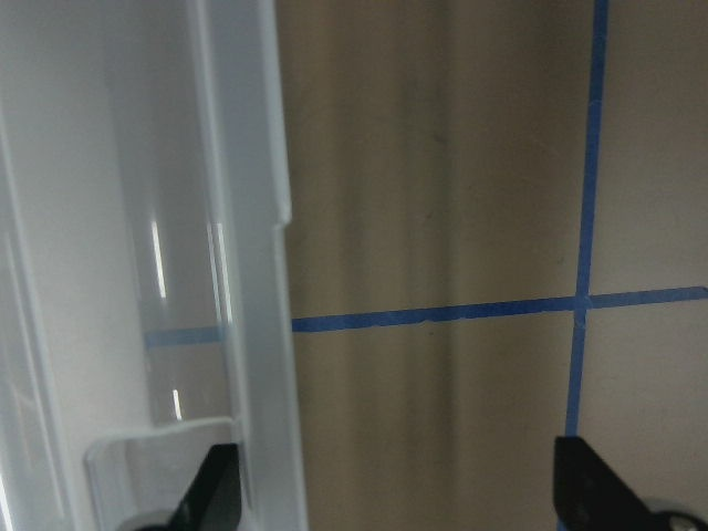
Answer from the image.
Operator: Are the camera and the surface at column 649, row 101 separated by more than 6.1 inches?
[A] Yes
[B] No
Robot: A
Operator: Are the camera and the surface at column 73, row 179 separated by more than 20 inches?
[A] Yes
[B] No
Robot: B
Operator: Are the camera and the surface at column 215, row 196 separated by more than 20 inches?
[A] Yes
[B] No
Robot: B
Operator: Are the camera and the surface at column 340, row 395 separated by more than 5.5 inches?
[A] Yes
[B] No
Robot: A
